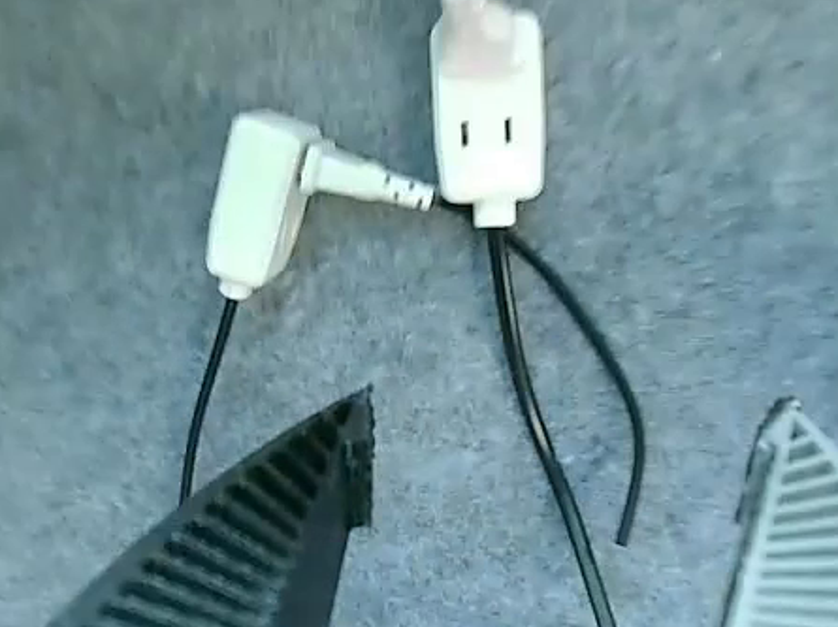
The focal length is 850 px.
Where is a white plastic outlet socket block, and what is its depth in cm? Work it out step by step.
Position in the image: (484, 46)
Endpoints: (434, 100), (543, 96)
Span in pixels = √((543 − 434)² + (100 − 96)²) = 109 px
Actual span ≈ 3.0 cm
Depth = focal length × actual span ÷ span in pixels = 850 × 3.0 ÷ 109 = 23.4 cm
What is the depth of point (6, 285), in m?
0.318
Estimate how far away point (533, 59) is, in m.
0.236
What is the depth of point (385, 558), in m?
0.296
